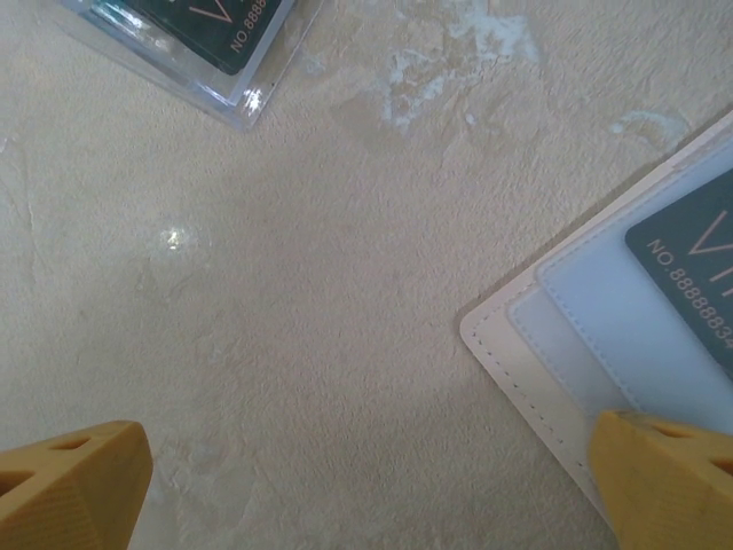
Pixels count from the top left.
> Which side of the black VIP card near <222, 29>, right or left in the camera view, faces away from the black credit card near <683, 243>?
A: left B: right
A
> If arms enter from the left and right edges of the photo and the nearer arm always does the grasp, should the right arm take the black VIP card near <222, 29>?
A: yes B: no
B
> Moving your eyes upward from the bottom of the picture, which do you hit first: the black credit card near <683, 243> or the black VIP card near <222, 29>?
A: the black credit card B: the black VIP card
A
